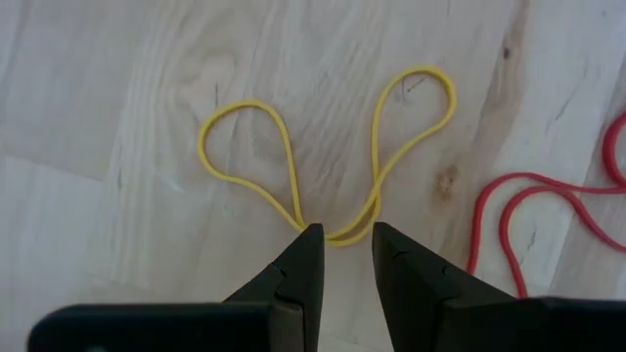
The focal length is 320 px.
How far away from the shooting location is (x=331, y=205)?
14.2 centimetres

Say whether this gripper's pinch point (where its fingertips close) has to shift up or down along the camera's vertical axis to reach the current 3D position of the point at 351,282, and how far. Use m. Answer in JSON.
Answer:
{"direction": "down", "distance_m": 0.028}

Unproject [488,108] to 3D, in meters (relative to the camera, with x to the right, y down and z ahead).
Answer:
(0.075, -0.031, 0.136)

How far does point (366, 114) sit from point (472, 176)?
0.05 metres

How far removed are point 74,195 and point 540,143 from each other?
0.21 m

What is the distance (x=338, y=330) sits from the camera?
5.77 inches

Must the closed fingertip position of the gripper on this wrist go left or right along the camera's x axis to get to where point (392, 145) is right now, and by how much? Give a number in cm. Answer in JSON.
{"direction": "right", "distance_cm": 2.4}

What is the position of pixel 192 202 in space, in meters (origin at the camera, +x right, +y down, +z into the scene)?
(-0.056, 0.011, 0.144)

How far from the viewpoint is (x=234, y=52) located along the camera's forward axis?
0.451 feet

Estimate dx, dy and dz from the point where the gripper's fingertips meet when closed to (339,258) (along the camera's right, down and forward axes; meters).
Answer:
(0.001, 0.017, 0.034)

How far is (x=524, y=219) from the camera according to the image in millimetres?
140

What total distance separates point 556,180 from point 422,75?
7.5 cm

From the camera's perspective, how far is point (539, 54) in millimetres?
134

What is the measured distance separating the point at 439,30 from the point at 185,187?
5.15 inches

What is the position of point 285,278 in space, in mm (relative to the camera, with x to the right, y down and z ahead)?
(-6, 21, 67)

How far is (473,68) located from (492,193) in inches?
2.16

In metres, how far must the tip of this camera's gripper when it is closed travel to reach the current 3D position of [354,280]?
0.04

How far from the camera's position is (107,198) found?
145mm

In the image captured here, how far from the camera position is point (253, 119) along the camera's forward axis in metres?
0.14

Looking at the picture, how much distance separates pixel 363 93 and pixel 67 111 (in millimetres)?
133

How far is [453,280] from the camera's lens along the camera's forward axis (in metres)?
0.07

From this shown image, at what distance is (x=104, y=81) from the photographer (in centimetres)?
14.0
